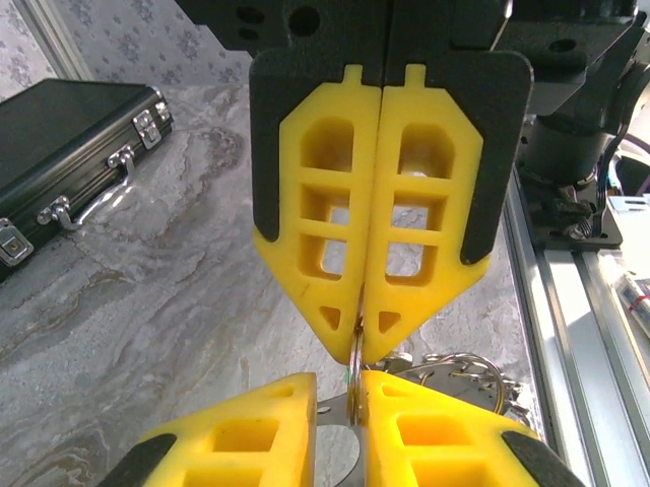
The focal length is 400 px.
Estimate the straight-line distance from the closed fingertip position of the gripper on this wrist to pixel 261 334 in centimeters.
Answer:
22.1

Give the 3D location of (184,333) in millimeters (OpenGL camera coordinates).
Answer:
(-114, -70, -311)

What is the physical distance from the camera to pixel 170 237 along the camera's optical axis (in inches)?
15.38

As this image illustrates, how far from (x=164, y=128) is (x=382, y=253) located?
1.607 ft

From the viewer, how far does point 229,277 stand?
0.348 metres

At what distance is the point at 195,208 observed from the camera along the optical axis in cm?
41.9

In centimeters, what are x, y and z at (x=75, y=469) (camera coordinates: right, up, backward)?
(-16.0, -14.2, -24.8)

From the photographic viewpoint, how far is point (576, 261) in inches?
12.86

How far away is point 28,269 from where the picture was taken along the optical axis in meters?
0.377

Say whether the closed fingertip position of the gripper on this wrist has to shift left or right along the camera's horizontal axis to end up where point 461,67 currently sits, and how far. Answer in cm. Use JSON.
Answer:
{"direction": "right", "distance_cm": 2.3}

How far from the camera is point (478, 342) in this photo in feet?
0.928

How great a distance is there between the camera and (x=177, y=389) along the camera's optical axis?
28.0cm

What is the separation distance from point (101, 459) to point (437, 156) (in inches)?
11.16

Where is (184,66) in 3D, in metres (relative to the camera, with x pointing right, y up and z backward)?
(-0.263, 0.322, -0.715)

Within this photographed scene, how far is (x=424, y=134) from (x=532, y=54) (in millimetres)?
46

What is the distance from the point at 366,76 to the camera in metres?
0.076

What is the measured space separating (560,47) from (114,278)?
0.373 meters

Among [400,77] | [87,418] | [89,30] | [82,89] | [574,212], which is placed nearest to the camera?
[400,77]

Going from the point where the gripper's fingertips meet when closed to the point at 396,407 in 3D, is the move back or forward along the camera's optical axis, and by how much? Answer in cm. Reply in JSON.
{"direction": "back", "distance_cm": 2.1}

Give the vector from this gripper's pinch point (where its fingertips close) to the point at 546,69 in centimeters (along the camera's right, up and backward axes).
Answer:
(5.7, 8.2, -1.2)

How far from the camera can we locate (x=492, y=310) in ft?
0.982

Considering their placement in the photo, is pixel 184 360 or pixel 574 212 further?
pixel 574 212

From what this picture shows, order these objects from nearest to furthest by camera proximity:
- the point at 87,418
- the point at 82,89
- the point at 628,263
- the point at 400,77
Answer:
the point at 400,77 → the point at 87,418 → the point at 628,263 → the point at 82,89

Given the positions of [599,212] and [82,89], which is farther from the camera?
[82,89]

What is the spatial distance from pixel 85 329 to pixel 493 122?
0.351m

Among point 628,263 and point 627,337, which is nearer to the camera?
point 627,337
